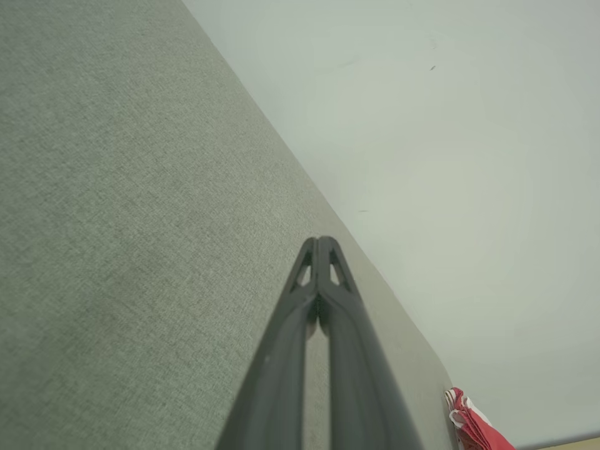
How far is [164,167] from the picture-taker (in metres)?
0.221

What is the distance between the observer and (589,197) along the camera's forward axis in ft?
1.936

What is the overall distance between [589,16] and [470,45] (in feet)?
0.608

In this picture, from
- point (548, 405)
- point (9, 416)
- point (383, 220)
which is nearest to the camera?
point (9, 416)

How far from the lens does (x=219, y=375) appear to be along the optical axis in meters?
0.180

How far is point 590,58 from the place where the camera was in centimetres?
46.6

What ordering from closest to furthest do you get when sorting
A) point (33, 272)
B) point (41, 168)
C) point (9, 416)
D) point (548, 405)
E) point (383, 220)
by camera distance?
point (9, 416), point (33, 272), point (41, 168), point (383, 220), point (548, 405)

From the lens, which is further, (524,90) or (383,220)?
(383,220)

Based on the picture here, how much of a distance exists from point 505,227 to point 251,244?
641 mm

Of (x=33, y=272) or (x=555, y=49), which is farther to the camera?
(x=555, y=49)

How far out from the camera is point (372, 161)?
616mm

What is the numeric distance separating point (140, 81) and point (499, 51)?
0.556 m

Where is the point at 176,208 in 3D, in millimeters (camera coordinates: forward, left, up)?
(211, 85, 11)

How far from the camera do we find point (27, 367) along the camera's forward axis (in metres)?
0.115

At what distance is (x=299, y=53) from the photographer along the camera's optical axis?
0.536m

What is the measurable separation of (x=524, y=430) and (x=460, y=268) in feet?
2.943

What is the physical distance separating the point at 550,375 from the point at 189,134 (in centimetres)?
122.7

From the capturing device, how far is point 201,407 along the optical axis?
16.3 centimetres

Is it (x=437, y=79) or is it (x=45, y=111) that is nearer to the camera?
(x=45, y=111)

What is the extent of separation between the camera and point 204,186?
0.247m

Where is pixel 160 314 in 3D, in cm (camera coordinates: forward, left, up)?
(16.8, 7.8, -5.0)

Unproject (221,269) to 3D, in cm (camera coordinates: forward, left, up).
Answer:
(21.9, 5.7, -3.2)

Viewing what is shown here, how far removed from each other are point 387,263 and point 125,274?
25.84 inches
